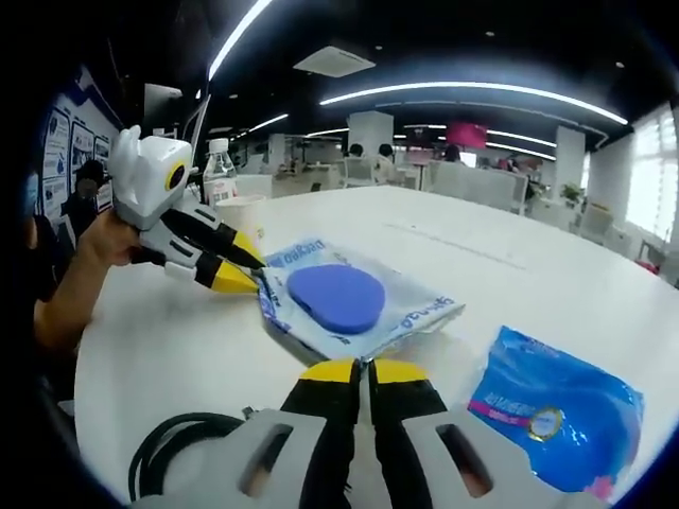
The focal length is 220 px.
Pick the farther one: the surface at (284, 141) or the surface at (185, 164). The surface at (284, 141).
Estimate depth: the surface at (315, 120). About 13.9 feet.
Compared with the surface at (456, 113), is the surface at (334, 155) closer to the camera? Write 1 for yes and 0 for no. 0
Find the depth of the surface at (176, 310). About 0.6 feet.
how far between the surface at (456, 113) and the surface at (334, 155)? About 9.2 feet.
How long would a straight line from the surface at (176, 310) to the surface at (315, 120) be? About 16.9 feet.
